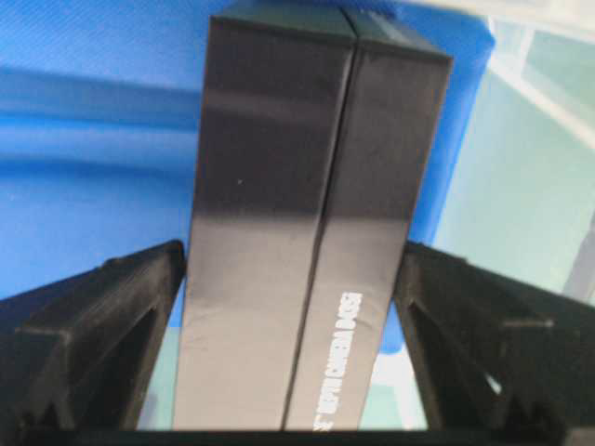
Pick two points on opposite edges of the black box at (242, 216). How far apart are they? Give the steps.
Actual size ≈ 3.0 cm
Edge pixels: (193, 212), (318, 224)
Apparent size = sqrt((318 - 193)^2 + (224 - 212)^2) = 126 px
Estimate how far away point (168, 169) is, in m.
0.23
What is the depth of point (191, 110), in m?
0.22
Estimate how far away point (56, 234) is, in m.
0.25
